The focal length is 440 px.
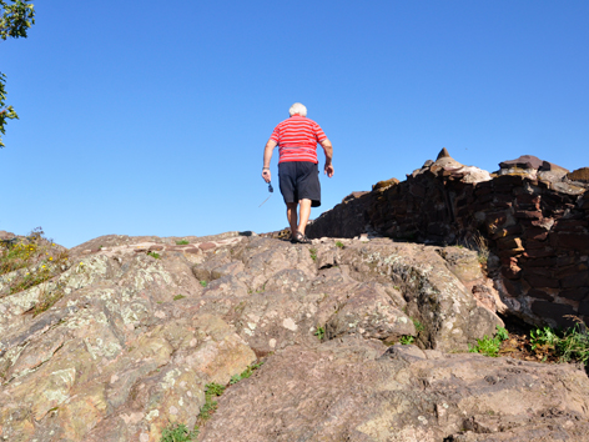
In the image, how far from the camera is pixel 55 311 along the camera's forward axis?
206 inches

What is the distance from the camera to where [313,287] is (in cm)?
641

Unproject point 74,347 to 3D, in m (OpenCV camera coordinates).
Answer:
(-2.42, 1.39, 4.67)

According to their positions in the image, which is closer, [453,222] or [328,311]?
[328,311]

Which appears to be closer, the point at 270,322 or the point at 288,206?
the point at 270,322

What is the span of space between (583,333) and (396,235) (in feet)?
15.0

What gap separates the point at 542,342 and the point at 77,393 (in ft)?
18.8

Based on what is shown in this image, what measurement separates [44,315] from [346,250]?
465 cm

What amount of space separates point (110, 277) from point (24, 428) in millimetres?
3107

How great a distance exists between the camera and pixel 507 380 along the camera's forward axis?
167 inches

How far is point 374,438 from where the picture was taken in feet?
11.8

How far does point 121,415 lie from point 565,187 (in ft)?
21.1

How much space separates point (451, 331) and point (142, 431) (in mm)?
3833

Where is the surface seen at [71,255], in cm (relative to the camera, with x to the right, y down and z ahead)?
(-437, 67, 836)

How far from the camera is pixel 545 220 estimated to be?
6.62 metres

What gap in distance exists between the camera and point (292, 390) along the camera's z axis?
439cm

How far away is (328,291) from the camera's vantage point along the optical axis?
6228mm

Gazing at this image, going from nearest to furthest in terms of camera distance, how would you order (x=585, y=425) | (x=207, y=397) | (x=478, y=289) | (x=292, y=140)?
(x=585, y=425) → (x=207, y=397) → (x=478, y=289) → (x=292, y=140)

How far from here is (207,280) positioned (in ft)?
23.0

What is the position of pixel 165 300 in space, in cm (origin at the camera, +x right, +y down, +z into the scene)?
(-187, 114, 621)

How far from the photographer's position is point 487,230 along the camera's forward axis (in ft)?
23.9

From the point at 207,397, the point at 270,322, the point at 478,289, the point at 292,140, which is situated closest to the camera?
the point at 207,397

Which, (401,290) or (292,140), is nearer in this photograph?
(401,290)
